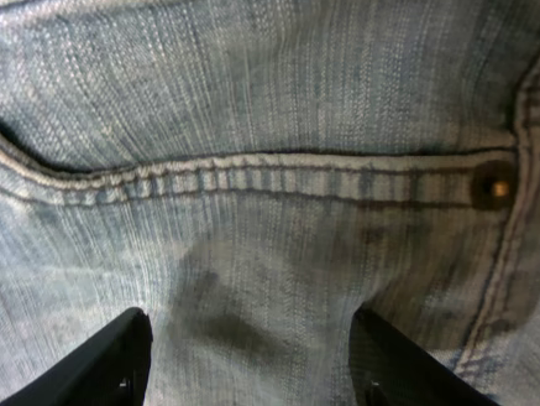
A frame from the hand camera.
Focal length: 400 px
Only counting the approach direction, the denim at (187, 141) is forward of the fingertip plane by 18 mm.
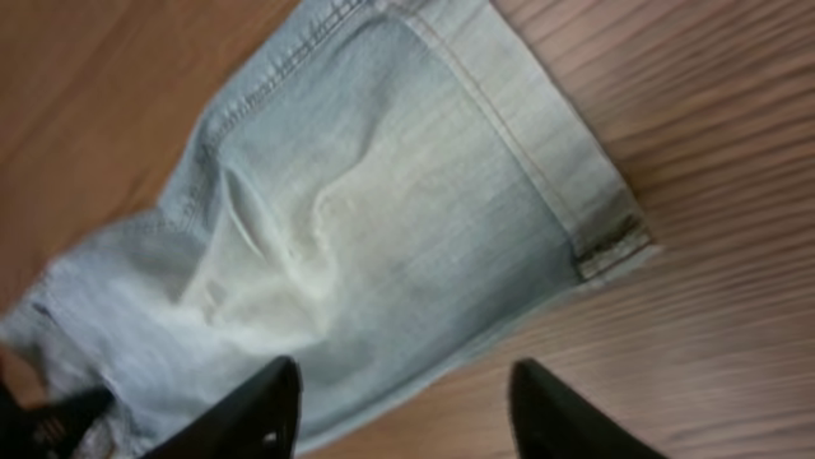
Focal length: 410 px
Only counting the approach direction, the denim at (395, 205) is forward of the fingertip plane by 162 mm.
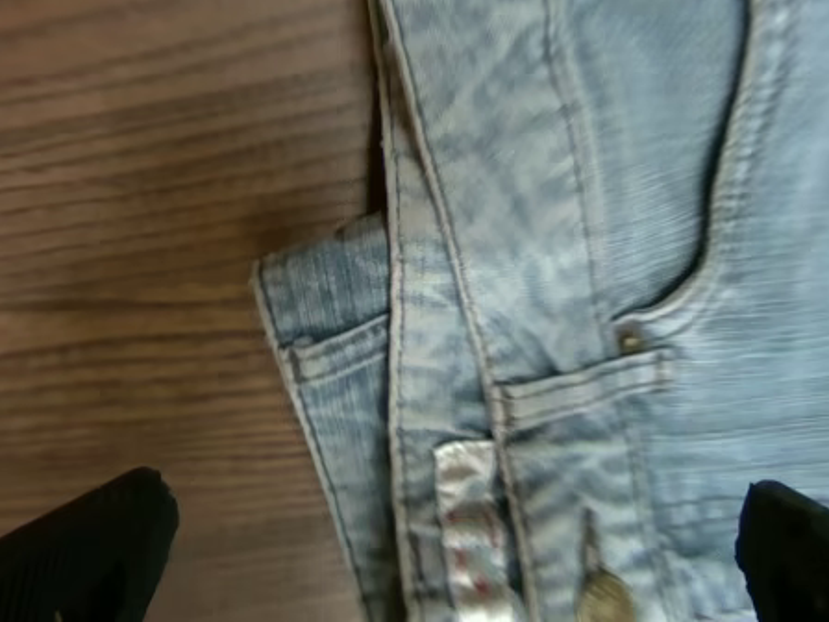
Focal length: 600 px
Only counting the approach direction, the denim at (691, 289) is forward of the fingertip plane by 99 mm.
